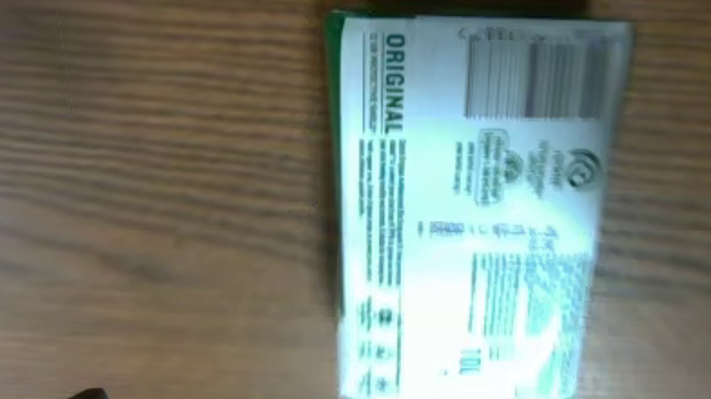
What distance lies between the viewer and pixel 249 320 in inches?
6.19

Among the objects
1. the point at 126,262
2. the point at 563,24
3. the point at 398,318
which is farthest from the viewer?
the point at 126,262

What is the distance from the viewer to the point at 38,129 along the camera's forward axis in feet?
0.467

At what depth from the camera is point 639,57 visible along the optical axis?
128mm

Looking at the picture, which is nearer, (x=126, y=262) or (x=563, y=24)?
(x=563, y=24)

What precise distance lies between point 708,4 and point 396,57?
0.075 metres

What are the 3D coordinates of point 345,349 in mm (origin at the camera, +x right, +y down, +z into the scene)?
(-2, 32, 128)

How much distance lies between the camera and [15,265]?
0.155 metres

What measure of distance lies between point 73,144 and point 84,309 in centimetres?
4.5

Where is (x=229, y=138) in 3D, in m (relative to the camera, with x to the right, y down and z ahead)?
(-0.029, -0.014, 0.140)

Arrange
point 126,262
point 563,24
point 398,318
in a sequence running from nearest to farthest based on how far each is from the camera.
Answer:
point 563,24
point 398,318
point 126,262

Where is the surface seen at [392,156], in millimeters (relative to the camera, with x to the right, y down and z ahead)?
(7, -8, 110)

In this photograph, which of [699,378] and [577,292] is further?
[699,378]

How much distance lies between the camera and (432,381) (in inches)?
5.09

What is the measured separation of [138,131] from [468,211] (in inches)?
3.13

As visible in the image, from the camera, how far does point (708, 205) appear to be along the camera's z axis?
5.49 inches

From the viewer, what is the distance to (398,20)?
10.2cm

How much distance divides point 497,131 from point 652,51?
50 mm

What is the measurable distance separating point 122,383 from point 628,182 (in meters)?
0.144

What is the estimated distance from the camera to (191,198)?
0.480 ft

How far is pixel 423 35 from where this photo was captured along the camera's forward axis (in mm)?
102

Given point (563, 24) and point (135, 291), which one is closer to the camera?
point (563, 24)
